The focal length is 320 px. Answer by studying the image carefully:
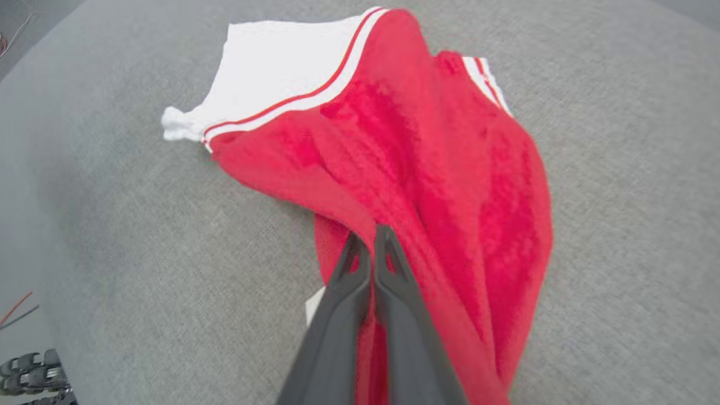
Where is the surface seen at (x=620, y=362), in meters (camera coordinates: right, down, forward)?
(0.112, 0.069, 0.130)

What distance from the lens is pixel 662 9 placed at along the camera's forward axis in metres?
0.20

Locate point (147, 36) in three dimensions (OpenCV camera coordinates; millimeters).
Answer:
(-195, -152, 281)

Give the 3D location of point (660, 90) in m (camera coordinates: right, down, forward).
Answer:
(0.174, -0.065, 0.174)

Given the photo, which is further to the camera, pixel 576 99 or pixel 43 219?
pixel 43 219

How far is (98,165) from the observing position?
0.24m

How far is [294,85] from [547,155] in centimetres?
16.1

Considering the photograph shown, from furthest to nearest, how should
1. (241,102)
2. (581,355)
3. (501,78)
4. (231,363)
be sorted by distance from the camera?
(241,102) → (501,78) → (231,363) → (581,355)

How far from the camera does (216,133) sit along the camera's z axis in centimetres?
20.3

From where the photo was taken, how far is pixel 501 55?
198 mm

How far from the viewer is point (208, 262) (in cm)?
18.8

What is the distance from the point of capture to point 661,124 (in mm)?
165

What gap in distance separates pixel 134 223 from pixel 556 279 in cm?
25.8

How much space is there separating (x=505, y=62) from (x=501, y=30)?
0.03 meters

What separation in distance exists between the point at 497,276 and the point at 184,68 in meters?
0.27

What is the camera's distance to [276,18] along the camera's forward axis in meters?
0.25

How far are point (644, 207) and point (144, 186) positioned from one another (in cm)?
30.3

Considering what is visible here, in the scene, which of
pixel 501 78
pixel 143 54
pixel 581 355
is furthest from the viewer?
pixel 143 54

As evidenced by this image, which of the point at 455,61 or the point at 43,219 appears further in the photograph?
the point at 43,219

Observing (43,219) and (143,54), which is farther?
(143,54)

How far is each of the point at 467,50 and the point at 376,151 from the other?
0.10 metres

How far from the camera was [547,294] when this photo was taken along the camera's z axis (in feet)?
0.47

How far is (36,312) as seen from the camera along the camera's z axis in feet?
0.74
